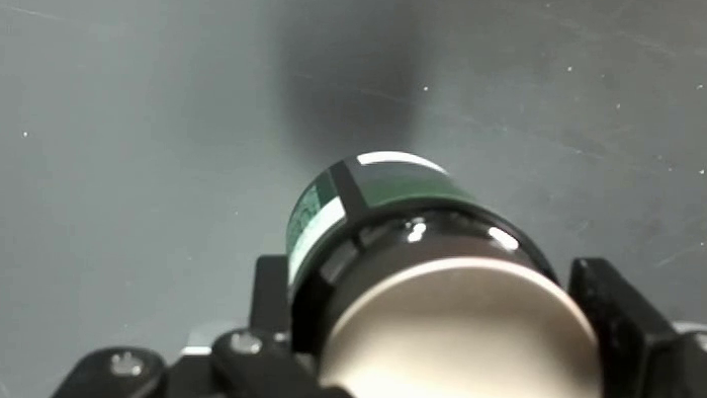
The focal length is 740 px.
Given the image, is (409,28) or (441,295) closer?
(441,295)

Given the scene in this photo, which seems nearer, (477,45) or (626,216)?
(477,45)

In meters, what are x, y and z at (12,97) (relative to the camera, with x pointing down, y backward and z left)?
(-0.045, -0.323, 0.153)

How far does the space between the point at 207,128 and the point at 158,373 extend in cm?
23.5

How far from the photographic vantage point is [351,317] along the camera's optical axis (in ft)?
0.447

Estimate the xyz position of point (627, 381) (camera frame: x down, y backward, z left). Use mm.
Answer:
(34, -141, -50)

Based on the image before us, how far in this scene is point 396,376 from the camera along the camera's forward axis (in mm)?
139

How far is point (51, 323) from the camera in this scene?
0.349m

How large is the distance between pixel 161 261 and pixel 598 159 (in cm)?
21.1

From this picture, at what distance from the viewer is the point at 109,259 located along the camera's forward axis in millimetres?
344

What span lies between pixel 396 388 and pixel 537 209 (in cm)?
23.6

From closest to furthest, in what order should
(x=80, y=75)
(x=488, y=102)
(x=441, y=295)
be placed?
(x=441, y=295) → (x=80, y=75) → (x=488, y=102)

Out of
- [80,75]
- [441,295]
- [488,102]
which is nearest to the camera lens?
[441,295]

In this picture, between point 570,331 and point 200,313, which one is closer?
point 570,331

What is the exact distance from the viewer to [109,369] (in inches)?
4.26

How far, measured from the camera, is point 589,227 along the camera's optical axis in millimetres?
364

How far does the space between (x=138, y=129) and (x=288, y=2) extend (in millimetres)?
88

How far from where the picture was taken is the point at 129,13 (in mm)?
321

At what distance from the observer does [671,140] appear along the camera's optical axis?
1.173 feet

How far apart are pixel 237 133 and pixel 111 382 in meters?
0.239

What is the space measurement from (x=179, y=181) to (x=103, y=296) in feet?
0.223

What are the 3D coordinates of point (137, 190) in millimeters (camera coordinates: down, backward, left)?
(-4, -338, 101)

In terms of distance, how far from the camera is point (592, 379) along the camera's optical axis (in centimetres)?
14.3
